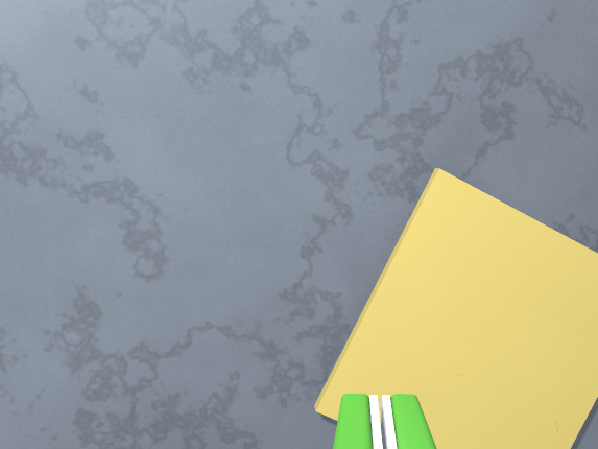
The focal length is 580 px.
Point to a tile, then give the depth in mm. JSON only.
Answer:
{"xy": [489, 330], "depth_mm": 183}

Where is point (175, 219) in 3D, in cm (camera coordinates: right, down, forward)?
(-3.6, -0.1, 17.6)

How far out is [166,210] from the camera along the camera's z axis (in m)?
0.18

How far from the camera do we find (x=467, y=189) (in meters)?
0.18

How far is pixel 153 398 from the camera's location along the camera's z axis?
18.1 centimetres

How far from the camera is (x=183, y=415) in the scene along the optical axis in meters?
0.18

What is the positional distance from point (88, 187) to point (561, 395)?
162 mm

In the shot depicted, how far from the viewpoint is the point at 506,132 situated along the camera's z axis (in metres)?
0.18

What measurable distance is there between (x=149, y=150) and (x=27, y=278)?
5.1 cm

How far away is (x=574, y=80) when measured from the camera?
0.18 m

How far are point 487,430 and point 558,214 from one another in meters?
0.07

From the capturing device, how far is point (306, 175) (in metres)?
0.18

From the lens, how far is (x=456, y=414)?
18.5 centimetres

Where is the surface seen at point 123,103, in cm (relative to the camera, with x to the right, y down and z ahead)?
(-5.0, -3.5, 17.2)

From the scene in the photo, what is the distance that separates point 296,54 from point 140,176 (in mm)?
58
